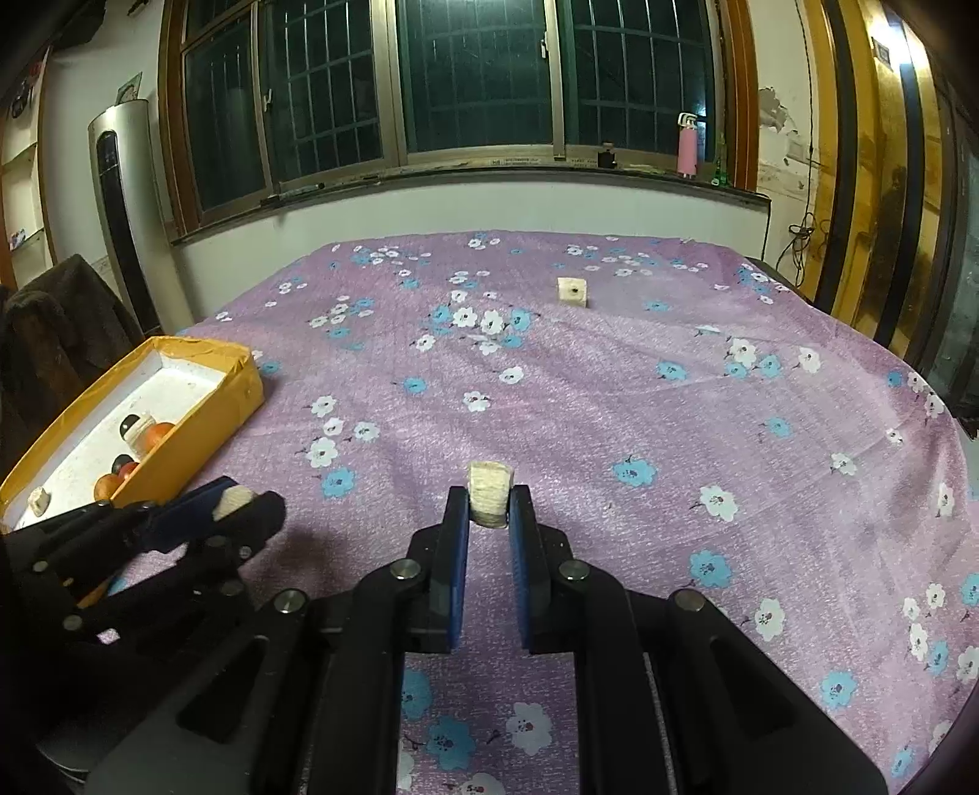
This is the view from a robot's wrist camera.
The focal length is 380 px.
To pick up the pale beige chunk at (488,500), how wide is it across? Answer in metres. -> 0.012
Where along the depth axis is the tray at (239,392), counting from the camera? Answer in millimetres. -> 231
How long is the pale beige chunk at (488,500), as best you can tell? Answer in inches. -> 0.8
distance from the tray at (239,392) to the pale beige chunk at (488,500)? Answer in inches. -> 8.6
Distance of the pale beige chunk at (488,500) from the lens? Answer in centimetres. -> 11.1
